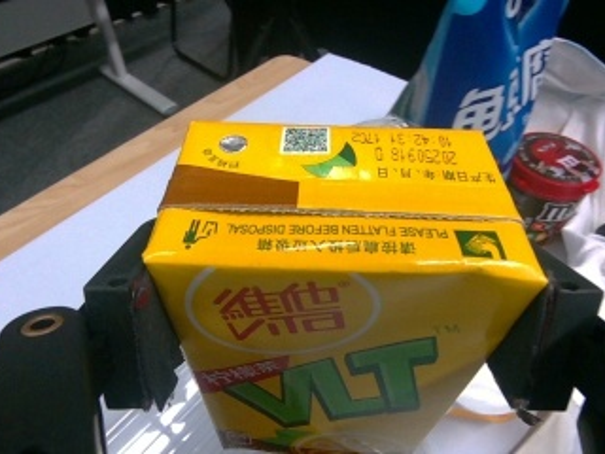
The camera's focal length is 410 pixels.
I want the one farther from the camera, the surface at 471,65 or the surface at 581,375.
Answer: surface at 471,65
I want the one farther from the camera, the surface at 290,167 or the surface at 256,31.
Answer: surface at 256,31
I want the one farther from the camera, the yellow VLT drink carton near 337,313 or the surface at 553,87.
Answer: surface at 553,87
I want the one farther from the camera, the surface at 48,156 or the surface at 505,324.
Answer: surface at 48,156
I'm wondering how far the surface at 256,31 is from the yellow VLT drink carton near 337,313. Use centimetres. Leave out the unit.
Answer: 154.3
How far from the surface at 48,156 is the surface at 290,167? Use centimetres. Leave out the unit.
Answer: 157.5
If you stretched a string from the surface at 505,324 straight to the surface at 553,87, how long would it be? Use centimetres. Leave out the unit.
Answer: 34.9
